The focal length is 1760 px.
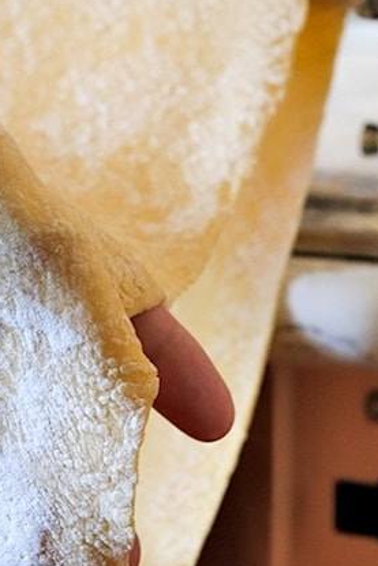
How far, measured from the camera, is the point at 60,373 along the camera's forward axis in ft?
1.29

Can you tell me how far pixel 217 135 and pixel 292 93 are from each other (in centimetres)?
4

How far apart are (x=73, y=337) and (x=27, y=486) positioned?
44mm

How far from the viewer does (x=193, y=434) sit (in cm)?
44

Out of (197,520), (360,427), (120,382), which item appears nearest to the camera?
(120,382)

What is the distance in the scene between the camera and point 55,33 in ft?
1.86

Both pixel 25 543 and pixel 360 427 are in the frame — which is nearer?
pixel 25 543

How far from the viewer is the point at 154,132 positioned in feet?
1.78

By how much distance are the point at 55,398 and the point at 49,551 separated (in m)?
0.05

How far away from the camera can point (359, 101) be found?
0.77 m

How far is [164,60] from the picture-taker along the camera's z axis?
21.8 inches

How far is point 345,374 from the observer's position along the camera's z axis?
647 mm

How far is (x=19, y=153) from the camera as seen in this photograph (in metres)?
0.40

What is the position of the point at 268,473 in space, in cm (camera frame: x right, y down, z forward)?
(3, 7, 61)

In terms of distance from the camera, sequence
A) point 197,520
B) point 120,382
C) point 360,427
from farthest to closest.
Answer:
1. point 360,427
2. point 197,520
3. point 120,382

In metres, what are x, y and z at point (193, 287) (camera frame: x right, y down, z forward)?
(0.00, 0.00, 0.55)

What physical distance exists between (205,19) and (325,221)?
0.08m

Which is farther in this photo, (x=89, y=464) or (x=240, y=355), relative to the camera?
(x=240, y=355)

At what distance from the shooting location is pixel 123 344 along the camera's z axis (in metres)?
0.39

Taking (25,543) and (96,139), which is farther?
(96,139)

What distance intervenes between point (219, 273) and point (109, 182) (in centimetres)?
5

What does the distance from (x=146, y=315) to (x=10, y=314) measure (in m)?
0.04

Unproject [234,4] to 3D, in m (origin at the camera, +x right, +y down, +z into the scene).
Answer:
(0.01, -0.09, 0.55)
